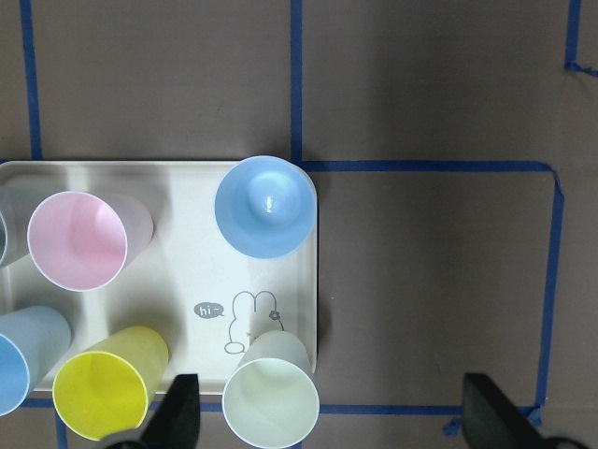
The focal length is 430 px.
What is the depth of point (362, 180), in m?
0.40
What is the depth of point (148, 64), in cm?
38.5
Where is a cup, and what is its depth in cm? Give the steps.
Position in the image: (105, 388)
Edge pixels: (93, 346), (138, 425)
Size in the image = √((138 - 93)² + (425 - 346)²) = 91 px
Physical size ≈ 7.5 cm
Distance from the camera = focal length · physical size / size in the image = 430 · 7.5 / 91 = 35.4 cm
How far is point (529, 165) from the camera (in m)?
0.39
